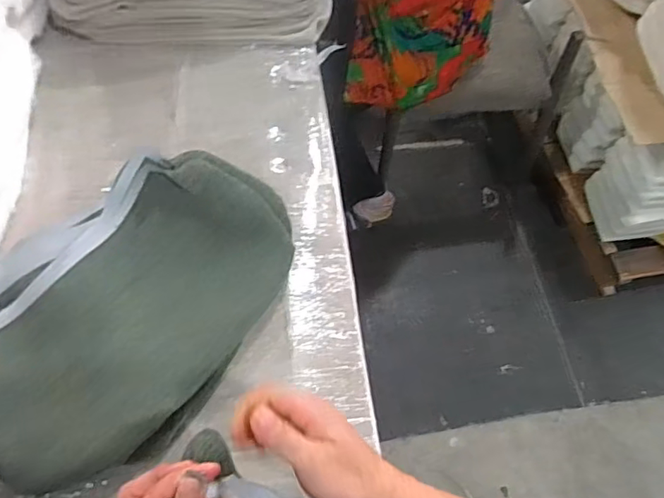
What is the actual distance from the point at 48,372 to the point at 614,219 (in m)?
1.444

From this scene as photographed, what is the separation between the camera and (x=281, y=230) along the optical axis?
0.749m

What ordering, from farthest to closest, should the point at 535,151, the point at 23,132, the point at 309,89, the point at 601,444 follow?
the point at 535,151
the point at 601,444
the point at 309,89
the point at 23,132

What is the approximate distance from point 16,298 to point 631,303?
1.549 m

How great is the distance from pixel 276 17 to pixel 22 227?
551mm

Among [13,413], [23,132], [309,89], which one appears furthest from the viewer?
[309,89]

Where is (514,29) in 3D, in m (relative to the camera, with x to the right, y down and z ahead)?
(0.504, -0.598, 1.545)

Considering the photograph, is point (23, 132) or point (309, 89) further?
point (309, 89)

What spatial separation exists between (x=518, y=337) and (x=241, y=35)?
1.037 m

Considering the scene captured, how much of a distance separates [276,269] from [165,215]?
16.9 centimetres

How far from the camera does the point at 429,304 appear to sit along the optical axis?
1491mm

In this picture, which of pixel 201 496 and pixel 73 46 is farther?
pixel 73 46

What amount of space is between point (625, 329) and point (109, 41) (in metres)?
1.530

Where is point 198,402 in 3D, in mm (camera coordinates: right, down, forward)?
(-164, 190, 650)

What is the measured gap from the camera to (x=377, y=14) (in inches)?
50.12

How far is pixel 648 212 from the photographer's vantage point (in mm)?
1445

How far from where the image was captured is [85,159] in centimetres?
90.2

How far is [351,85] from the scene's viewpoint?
4.477ft

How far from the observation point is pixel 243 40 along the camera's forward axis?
3.296ft

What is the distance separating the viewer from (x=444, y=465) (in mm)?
1263

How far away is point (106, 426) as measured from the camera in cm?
60.8

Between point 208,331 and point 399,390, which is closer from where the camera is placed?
point 208,331

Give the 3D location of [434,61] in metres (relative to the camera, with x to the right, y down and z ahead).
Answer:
(0.243, -0.438, 1.323)
